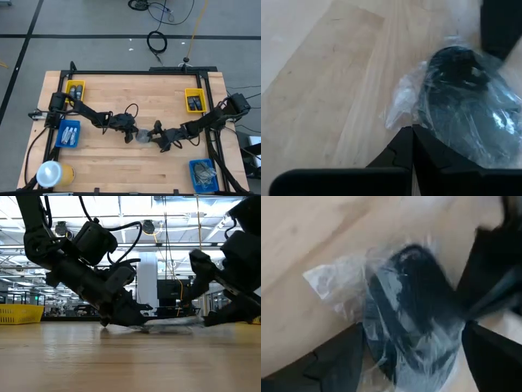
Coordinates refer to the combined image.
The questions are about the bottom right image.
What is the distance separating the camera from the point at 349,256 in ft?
0.373

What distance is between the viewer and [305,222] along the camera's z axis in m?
0.100

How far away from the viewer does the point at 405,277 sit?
0.441 ft

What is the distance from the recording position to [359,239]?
120 mm

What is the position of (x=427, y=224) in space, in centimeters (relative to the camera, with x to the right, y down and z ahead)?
(2.5, -4.9, 16.5)

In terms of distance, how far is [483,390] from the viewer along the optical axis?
0.088m

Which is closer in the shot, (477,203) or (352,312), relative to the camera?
(352,312)

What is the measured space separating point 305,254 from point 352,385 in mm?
56

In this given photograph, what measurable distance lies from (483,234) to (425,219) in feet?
0.149

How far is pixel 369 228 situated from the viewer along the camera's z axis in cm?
12.6

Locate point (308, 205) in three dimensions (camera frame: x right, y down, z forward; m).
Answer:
(-0.037, -0.039, 0.103)

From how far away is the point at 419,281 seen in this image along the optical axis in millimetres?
141

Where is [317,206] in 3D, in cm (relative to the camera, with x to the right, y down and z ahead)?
(-3.4, -4.0, 10.6)

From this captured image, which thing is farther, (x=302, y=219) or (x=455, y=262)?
(x=455, y=262)

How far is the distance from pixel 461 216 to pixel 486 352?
153mm

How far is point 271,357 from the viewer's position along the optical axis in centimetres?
8.1

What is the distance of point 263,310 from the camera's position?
0.082 meters

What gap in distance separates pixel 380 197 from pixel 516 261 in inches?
3.85

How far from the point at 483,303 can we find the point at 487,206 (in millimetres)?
139

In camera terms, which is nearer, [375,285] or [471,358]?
[471,358]

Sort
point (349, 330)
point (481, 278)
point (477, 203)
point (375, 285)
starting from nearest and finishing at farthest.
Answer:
point (349, 330)
point (375, 285)
point (481, 278)
point (477, 203)

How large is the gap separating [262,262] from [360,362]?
5.4cm

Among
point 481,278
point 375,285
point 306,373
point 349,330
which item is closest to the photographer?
point 306,373
